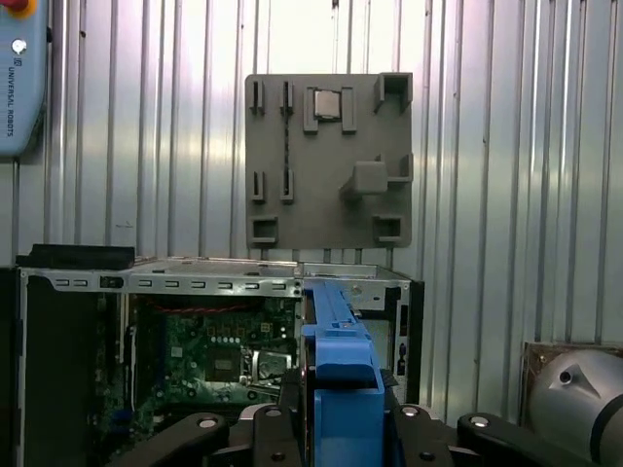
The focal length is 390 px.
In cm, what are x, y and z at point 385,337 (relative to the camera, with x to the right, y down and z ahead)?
(6.6, 8.5, 33.4)

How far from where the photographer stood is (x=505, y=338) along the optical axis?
497mm

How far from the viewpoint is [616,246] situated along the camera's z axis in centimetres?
49.5

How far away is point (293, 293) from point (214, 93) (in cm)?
30.2

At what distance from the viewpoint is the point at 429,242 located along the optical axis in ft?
1.62

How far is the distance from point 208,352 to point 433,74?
451 mm

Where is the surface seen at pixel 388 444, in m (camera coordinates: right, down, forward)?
(0.025, 0.064, 0.120)

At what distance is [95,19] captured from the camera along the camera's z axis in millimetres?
485

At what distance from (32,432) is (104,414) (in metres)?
0.14

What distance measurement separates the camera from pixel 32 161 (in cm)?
48.7

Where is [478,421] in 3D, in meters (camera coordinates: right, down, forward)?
(0.051, 0.055, 0.115)

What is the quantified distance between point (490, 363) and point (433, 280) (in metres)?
0.13

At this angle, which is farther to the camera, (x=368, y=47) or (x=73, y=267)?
(x=368, y=47)

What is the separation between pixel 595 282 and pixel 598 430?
18.6cm

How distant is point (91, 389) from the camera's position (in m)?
0.46

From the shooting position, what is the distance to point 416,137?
1.611 feet

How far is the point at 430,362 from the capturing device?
0.50 meters

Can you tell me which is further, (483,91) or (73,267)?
(483,91)

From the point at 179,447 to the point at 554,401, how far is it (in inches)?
19.81

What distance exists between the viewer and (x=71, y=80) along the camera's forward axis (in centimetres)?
48.5
